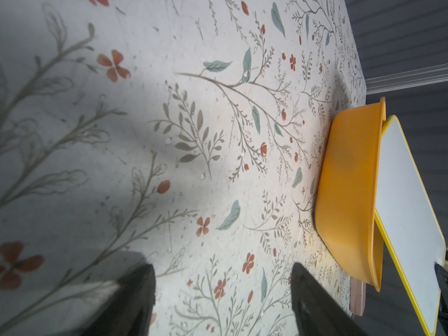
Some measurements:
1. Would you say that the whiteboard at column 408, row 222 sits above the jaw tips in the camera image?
yes
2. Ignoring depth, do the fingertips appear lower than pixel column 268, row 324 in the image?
no
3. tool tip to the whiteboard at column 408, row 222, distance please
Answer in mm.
367
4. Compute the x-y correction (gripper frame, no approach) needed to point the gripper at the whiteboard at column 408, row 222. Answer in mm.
right: 298, down: 128
